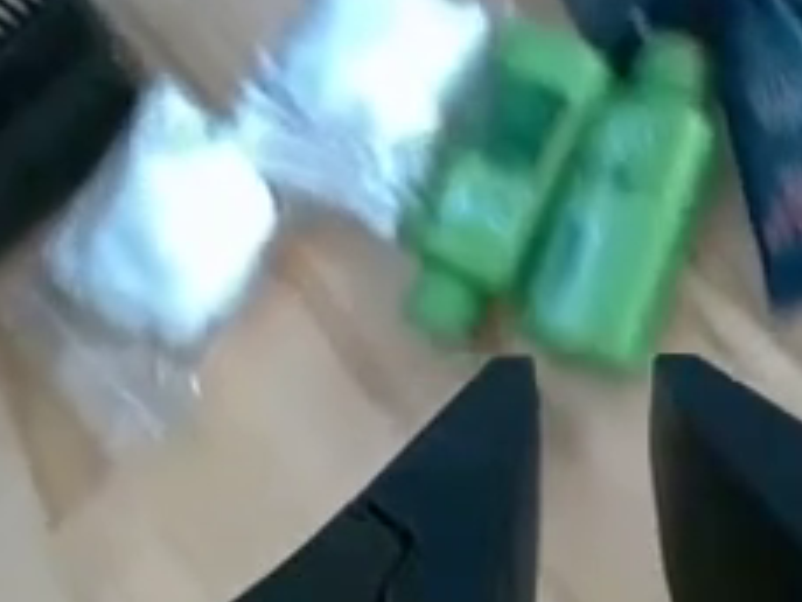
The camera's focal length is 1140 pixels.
### Tap the white packets @ <250, 169> on its side nearest the green bottles @ <576, 208>. Does it scoot right or left as the camera sees it?
A: right
B: left
B

### Suppose wrapping paper unrolled sideways across the frame reached the white packets @ <250, 169> first and the green bottles @ <576, 208> second. Which edge, right or left, did it start at?
A: right
B: left
B

